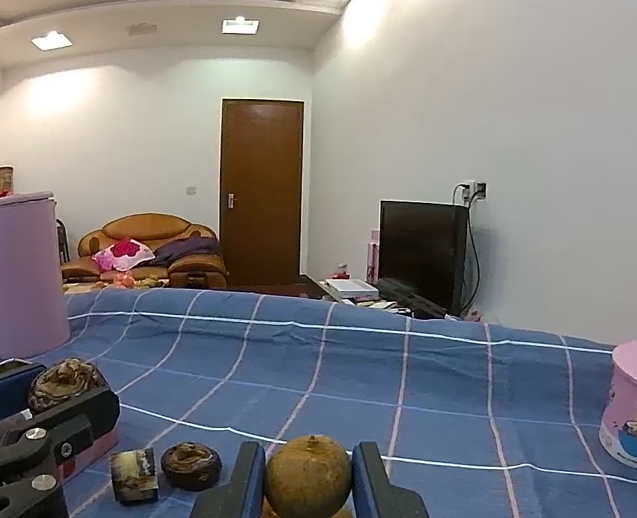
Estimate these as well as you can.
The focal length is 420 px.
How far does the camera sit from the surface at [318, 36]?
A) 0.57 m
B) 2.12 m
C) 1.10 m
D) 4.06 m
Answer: D
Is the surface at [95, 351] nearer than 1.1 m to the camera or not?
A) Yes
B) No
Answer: A
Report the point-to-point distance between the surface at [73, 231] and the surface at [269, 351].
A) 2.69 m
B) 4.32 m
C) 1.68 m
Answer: B
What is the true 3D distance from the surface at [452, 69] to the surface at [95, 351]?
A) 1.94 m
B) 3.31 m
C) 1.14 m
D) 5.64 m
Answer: A
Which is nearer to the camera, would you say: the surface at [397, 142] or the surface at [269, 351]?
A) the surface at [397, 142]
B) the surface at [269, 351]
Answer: B
